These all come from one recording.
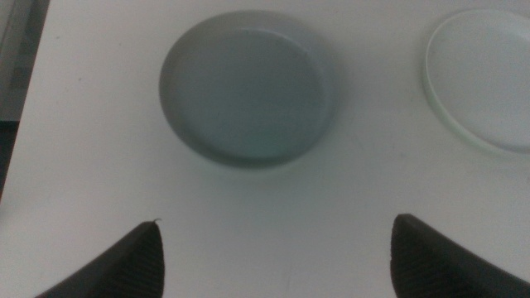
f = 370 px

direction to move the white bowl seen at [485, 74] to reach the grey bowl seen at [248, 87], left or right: left
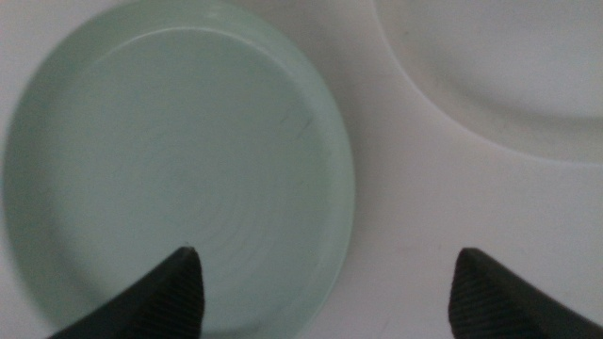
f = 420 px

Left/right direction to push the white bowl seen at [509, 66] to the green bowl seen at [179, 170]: left.
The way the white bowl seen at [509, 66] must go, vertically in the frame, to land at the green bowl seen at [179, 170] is down.
